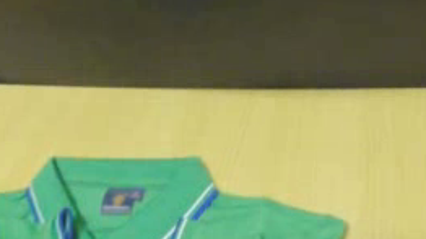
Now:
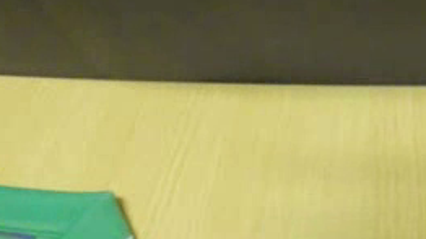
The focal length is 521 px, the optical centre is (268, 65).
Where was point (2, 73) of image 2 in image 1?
[101, 85]
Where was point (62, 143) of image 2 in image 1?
[156, 130]
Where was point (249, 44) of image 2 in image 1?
[285, 64]
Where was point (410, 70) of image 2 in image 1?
[389, 80]
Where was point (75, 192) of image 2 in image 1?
[172, 158]
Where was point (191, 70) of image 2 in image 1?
[244, 82]
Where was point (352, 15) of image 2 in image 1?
[350, 45]
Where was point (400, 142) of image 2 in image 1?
[383, 125]
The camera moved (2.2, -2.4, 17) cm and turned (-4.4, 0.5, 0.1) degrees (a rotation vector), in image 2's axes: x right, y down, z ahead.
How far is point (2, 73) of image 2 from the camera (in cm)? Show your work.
In image 1: (101, 85)
Lens distortion: too large to triangulate
Depth by eye: about 36.7 cm
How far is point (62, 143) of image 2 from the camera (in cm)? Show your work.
In image 1: (156, 130)
Lens distortion: too large to triangulate
Depth by eye: about 31.3 cm
